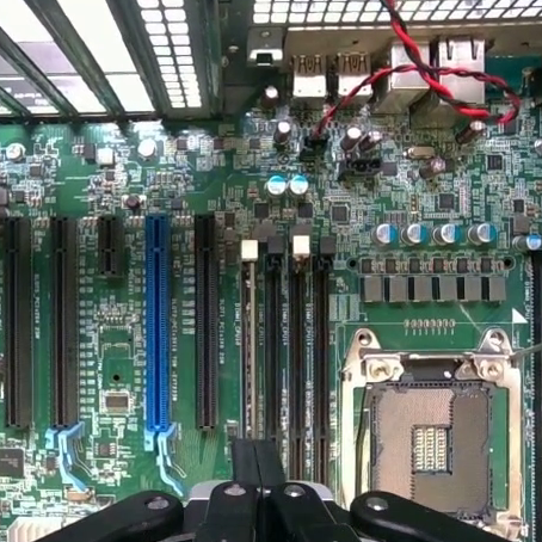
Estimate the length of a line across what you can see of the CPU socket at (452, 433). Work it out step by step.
Physical size ≈ 7.8 cm
Opposite edges: (340, 433), (521, 433)
Size in pixels = 521 − 340 = 181 px
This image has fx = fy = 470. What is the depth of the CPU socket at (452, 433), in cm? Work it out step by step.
Distance from the camera = focal length × physical size ÷ size in pixels = 470 × 7.8 ÷ 181 = 20.3 cm
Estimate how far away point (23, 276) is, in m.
0.203
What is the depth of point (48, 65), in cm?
15.9
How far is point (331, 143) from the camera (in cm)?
20.5
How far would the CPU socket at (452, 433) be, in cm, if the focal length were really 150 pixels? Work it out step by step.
Distance from the camera = focal length × physical size ÷ size in pixels = 150 × 7.8 ÷ 181 = 6.5 cm
